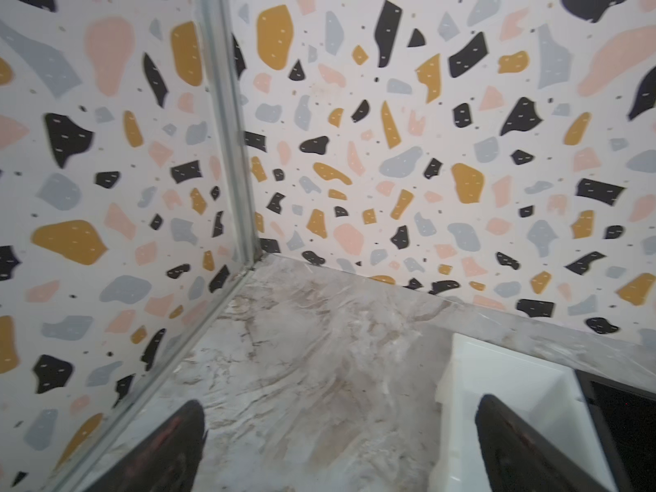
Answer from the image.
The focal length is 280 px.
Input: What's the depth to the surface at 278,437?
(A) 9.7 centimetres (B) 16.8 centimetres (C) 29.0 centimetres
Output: (C) 29.0 centimetres
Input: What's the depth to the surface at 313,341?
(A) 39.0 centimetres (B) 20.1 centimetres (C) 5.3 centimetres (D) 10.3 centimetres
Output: (A) 39.0 centimetres
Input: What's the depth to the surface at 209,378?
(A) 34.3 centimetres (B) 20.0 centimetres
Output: (A) 34.3 centimetres
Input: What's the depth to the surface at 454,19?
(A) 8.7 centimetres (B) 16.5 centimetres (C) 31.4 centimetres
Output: (C) 31.4 centimetres
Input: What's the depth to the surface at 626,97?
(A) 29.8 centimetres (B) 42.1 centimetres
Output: (A) 29.8 centimetres
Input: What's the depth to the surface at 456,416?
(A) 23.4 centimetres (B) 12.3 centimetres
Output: (A) 23.4 centimetres
